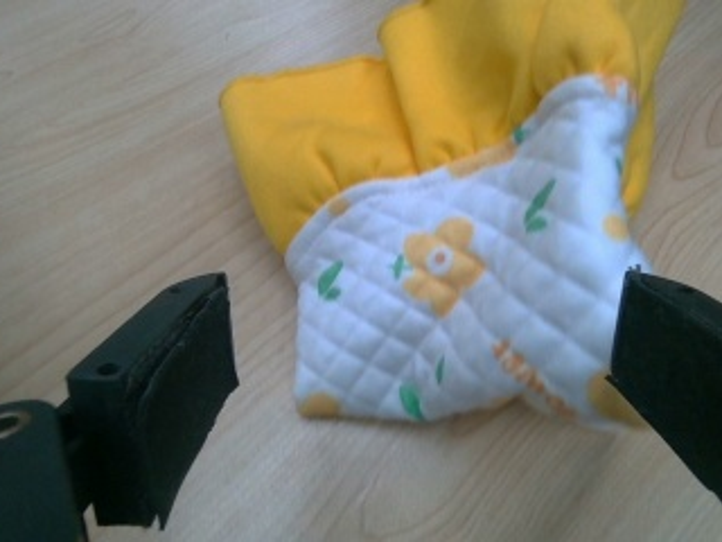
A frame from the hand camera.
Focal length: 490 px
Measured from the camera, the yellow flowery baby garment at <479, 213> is 154 millimeters away.
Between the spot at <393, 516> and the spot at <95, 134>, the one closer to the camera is the spot at <393, 516>.
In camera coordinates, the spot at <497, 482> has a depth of 158 millimeters.
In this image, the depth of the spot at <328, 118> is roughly 186 millimeters.
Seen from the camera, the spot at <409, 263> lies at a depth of 158 millimeters.
